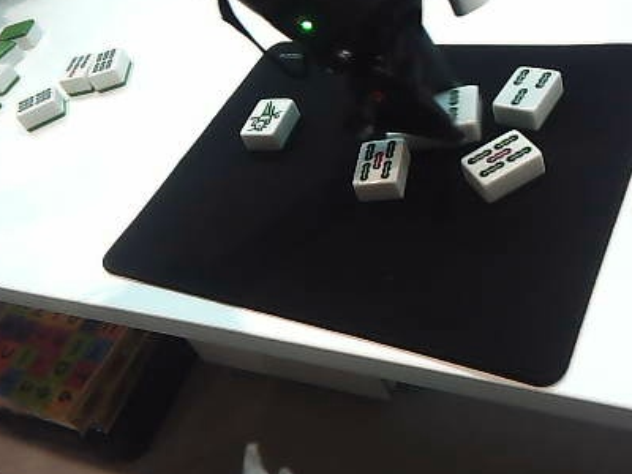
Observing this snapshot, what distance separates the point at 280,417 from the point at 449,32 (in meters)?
0.927

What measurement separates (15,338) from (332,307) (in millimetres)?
1098

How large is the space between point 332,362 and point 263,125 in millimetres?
216

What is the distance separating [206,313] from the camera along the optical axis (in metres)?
0.504

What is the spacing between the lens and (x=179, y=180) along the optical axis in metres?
0.611

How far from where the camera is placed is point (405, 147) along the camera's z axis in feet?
1.691

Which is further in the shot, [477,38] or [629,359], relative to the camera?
[477,38]

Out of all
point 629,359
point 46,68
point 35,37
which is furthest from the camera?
point 35,37

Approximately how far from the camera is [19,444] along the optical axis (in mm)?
1545

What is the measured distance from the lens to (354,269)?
18.82 inches

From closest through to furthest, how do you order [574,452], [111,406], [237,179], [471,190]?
1. [471,190]
2. [237,179]
3. [574,452]
4. [111,406]

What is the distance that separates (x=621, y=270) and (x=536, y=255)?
0.049 meters

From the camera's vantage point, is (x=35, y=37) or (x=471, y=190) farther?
(x=35, y=37)

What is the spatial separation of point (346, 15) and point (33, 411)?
104.3cm

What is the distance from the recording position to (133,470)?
1.404 metres

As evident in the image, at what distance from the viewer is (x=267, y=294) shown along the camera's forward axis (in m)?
0.491

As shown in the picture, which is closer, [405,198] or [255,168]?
[405,198]

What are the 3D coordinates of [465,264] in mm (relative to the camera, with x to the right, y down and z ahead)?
(94, 17, 449)

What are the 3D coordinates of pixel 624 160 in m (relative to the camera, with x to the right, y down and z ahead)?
(0.199, -0.049, 0.457)

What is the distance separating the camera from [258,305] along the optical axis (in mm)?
488

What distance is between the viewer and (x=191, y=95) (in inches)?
27.39

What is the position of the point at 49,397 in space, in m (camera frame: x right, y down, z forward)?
(-0.456, 0.274, 1.263)

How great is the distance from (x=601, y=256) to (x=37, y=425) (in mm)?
1343
